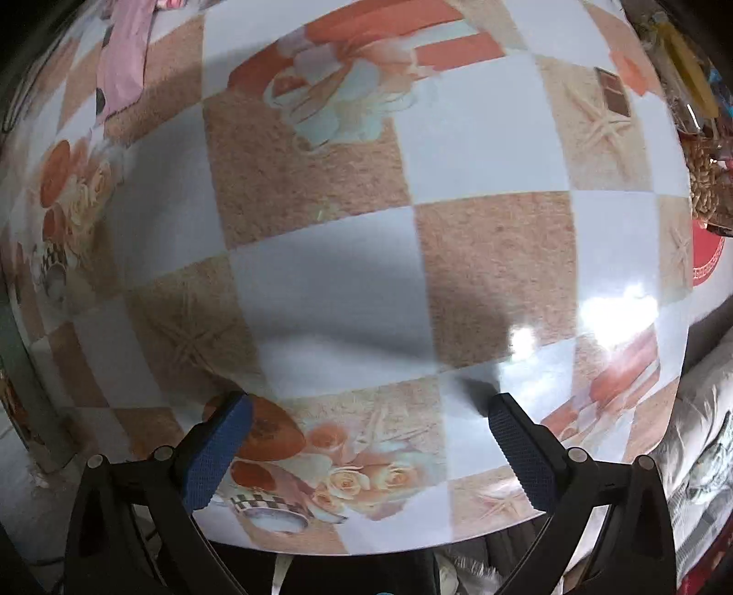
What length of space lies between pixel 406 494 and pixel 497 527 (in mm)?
103

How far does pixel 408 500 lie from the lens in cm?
13.6

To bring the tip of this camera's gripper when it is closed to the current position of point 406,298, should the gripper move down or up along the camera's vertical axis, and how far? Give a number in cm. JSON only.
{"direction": "up", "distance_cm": 4.2}

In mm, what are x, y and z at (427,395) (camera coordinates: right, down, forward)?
(25, 35, 113)

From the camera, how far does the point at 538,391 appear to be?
11.4cm

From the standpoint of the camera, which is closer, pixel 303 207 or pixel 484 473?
pixel 303 207

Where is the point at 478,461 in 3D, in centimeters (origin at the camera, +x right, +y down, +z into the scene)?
(5.9, 8.0, 12.7)

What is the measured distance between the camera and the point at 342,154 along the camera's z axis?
8.6 centimetres

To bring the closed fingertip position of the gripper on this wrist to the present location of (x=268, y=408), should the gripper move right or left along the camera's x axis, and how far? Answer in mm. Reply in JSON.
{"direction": "left", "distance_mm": 46}

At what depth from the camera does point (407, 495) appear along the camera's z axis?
135 millimetres

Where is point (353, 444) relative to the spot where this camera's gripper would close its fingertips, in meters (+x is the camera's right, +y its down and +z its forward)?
(-0.008, 0.026, -0.007)

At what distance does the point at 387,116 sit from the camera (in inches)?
3.19

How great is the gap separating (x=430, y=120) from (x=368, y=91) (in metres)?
0.03

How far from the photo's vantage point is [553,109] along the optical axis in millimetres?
74

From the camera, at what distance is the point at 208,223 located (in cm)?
9.2

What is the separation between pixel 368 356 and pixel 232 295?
0.192 feet

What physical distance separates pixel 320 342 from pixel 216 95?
0.11 meters

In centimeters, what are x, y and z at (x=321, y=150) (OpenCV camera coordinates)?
(-1.6, -5.6, 8.5)

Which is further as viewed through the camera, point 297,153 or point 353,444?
point 353,444

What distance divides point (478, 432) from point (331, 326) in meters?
0.09

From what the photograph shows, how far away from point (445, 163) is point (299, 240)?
0.06m

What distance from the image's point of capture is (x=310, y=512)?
142 millimetres

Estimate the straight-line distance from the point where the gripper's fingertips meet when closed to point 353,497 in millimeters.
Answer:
70

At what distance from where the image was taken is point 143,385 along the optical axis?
11.6 centimetres
